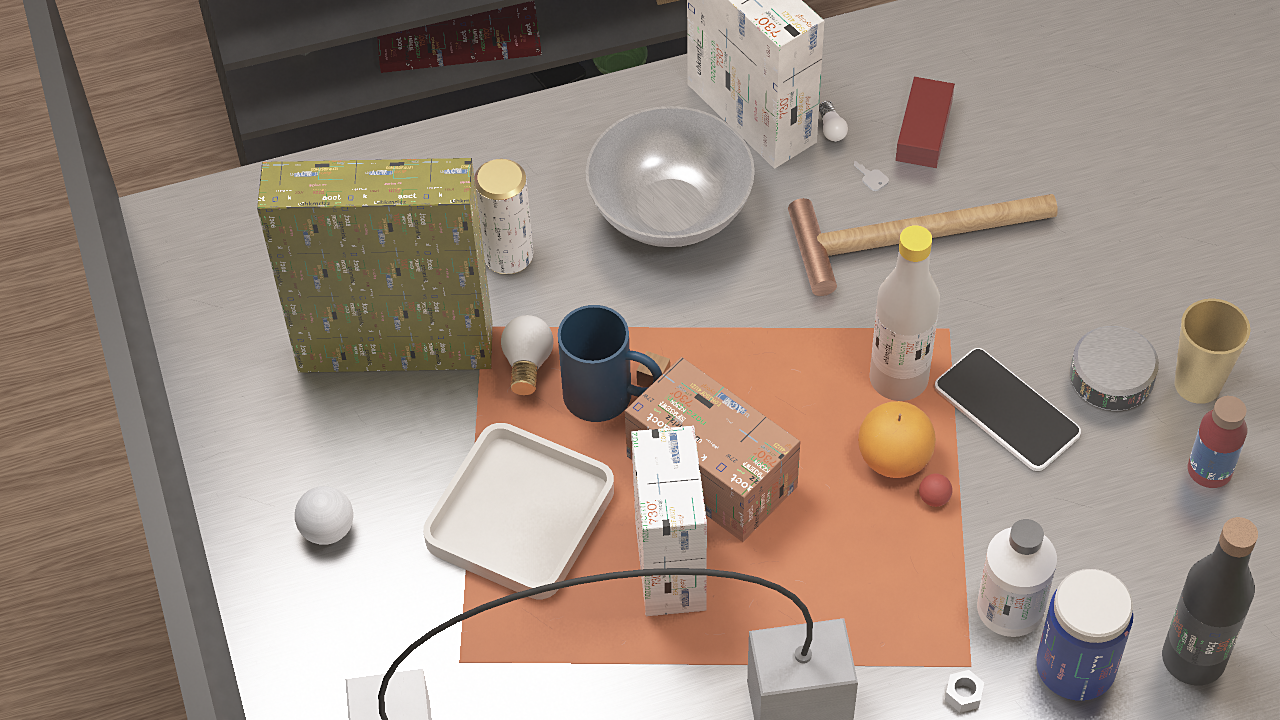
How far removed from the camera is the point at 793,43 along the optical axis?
2.420 metres

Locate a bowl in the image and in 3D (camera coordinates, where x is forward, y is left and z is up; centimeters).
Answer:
(670, 175), at (256.2, -3.3, 19.9)

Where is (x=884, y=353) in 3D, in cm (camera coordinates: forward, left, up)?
(234.1, -24.1, 0.6)

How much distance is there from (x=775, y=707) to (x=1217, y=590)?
0.402 m

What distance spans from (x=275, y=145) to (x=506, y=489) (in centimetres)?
141.6

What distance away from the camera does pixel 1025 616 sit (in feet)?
7.258

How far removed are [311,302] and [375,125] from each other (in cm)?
134.2

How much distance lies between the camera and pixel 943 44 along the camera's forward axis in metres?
2.666

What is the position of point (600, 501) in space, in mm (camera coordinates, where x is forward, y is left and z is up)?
(2312, 38, -138)

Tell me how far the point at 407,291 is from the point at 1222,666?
84.9 centimetres

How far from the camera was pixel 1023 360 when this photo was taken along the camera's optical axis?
7.946ft

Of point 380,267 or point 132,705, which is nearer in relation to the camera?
point 380,267

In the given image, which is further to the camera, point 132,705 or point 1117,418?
point 132,705

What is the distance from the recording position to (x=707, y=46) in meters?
2.545

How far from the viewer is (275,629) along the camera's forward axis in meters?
2.265

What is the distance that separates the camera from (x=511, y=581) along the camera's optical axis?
2.269m

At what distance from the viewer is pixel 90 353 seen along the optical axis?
11.231 ft

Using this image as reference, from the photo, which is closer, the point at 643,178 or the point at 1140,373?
the point at 1140,373

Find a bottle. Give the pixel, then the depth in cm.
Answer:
[1212,607], 209.6 cm
